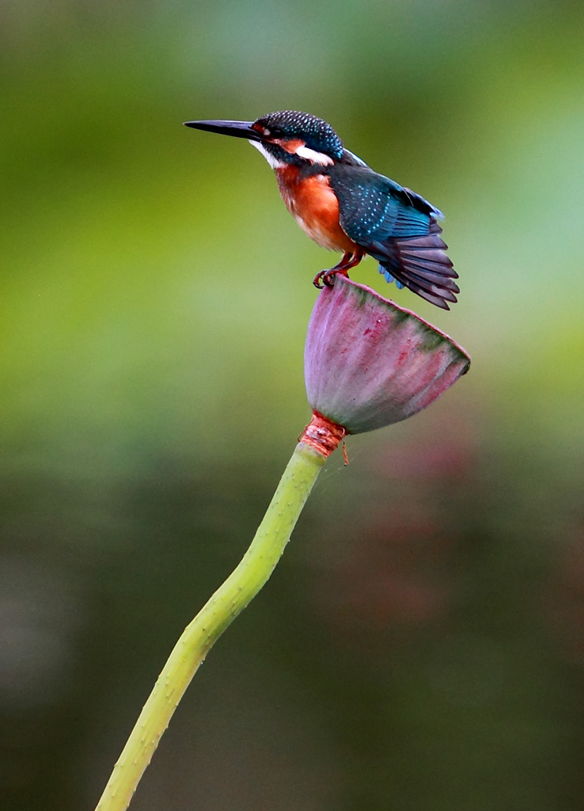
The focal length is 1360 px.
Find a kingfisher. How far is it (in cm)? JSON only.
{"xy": [350, 204], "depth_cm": 72.6}
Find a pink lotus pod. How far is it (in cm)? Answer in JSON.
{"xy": [374, 359], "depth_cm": 57.6}
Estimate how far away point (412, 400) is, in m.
0.574
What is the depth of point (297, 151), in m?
0.741
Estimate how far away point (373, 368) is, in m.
0.578
